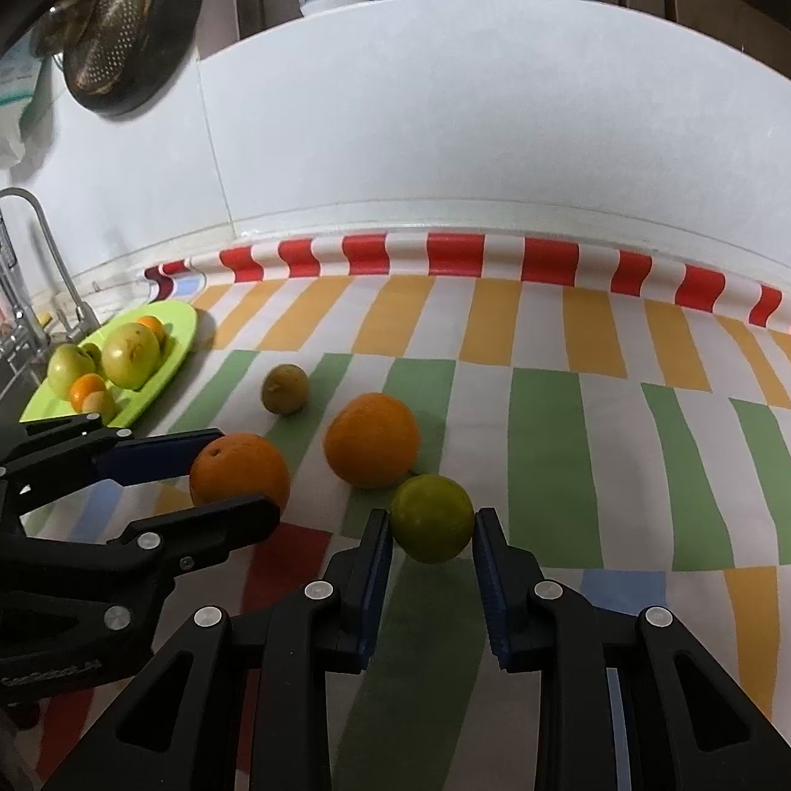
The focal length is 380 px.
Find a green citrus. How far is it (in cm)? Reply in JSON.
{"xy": [431, 518], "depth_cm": 10.8}
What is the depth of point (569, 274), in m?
0.265
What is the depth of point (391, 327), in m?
0.245
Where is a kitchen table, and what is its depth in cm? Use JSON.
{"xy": [547, 427], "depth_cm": 17.9}
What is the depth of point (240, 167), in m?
0.255
